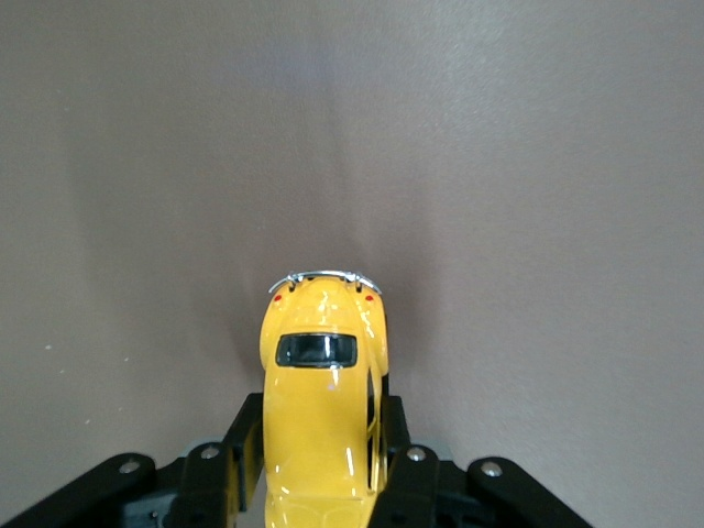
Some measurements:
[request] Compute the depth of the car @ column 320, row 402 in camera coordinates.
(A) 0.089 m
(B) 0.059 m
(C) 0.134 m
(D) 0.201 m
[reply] C
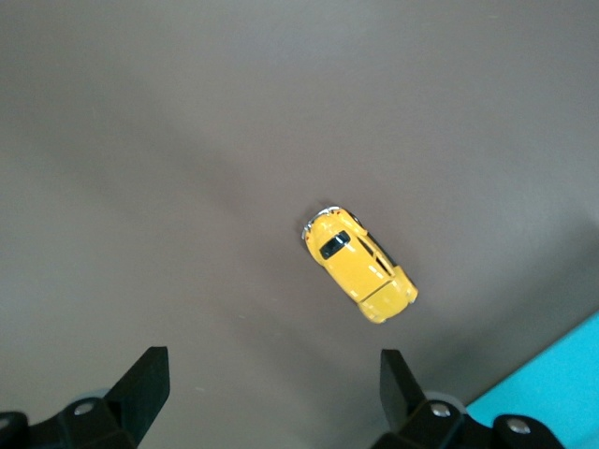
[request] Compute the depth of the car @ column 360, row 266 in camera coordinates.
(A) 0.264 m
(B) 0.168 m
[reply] A
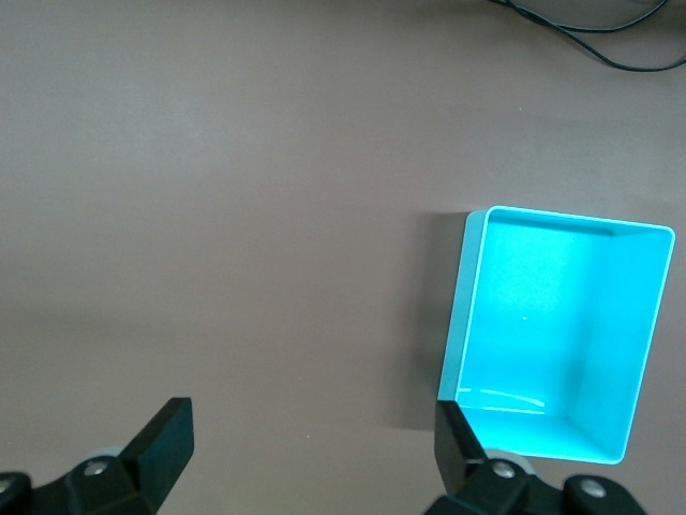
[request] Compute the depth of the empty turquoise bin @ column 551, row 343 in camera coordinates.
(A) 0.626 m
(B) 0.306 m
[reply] A
